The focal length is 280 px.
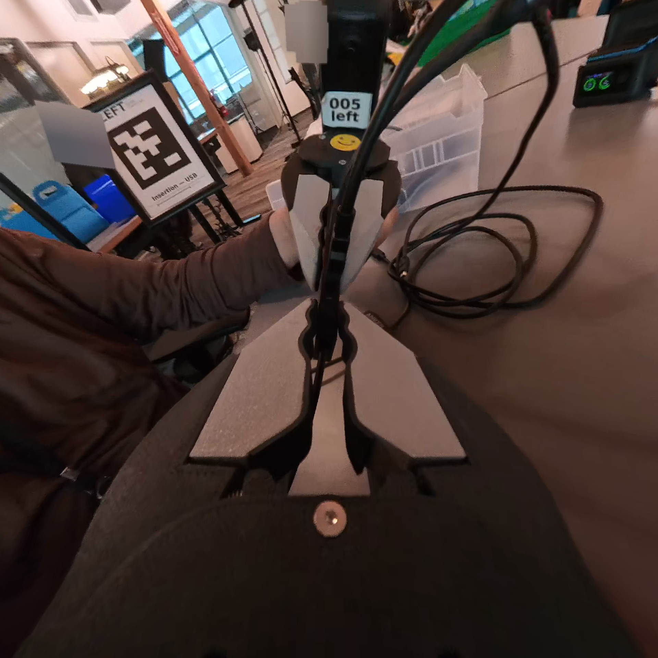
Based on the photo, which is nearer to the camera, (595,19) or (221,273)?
(221,273)

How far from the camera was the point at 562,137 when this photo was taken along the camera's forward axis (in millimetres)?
366

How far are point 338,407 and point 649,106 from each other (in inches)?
20.35

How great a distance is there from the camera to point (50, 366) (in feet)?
1.018

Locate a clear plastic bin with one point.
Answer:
(441, 142)

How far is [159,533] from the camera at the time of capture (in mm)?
50

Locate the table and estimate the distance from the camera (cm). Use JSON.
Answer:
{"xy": [497, 253], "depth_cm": 27.3}

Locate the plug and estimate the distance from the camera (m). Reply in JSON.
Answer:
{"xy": [326, 338], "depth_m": 0.135}

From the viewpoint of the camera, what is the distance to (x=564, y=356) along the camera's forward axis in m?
0.185

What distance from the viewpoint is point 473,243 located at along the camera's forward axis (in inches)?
11.67

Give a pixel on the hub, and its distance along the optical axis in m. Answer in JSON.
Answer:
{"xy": [330, 306], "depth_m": 0.131}

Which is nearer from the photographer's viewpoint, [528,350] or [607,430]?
[607,430]

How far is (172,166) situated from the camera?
744 millimetres

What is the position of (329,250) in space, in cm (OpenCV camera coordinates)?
(0.0, -3.7, 13.1)

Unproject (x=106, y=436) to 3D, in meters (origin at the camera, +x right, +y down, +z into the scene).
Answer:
(-0.257, 0.124, 0.319)

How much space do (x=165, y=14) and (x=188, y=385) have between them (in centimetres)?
573.9

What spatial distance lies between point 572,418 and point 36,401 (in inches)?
18.38

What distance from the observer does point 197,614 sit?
0.039 metres

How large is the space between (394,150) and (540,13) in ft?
0.867

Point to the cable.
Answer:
(384, 107)

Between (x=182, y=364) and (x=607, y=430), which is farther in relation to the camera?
(x=182, y=364)

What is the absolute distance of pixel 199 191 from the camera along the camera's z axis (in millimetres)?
770
